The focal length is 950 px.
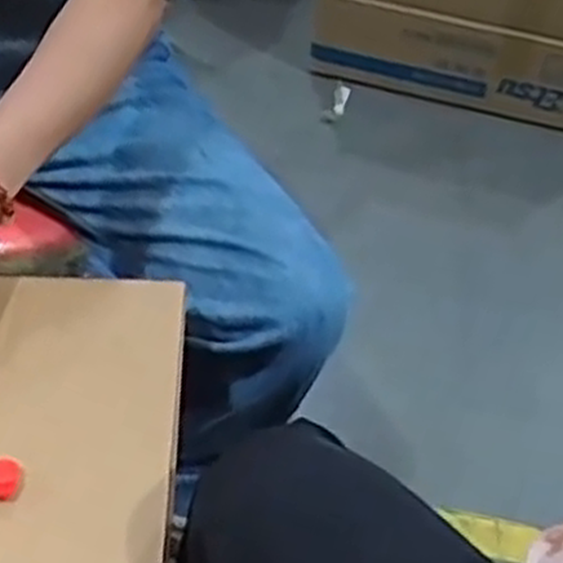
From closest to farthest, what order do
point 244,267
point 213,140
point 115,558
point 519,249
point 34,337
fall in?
1. point 115,558
2. point 34,337
3. point 244,267
4. point 213,140
5. point 519,249

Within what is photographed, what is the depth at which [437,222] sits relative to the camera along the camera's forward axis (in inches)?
54.59

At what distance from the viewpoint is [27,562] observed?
56.8 centimetres

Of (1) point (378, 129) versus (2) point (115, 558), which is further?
(1) point (378, 129)

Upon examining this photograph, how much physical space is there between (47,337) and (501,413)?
0.892 metres

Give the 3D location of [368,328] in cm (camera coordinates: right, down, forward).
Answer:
(12.7, 6.8, 138.5)

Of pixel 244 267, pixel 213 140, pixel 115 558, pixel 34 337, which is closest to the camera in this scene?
pixel 115 558

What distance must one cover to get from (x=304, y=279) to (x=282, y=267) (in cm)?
1.9

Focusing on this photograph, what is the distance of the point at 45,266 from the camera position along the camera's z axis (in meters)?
0.930

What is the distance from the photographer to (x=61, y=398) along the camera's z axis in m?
0.631

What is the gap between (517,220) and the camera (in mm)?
1384

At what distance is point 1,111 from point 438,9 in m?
0.892

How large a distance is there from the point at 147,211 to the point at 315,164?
0.660 meters

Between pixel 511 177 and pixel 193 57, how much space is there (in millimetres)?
553

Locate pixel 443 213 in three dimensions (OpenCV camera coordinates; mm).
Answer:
(238, -99, 1388)

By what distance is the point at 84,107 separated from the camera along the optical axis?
701mm

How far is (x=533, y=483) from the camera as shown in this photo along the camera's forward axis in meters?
1.382

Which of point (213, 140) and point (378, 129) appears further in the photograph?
point (378, 129)

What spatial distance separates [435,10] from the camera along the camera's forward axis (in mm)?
1412

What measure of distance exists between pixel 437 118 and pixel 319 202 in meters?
0.251

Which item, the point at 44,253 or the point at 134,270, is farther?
the point at 44,253

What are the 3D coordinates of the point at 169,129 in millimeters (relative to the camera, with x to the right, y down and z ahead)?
(-95, -130, 816)

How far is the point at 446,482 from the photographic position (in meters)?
1.390
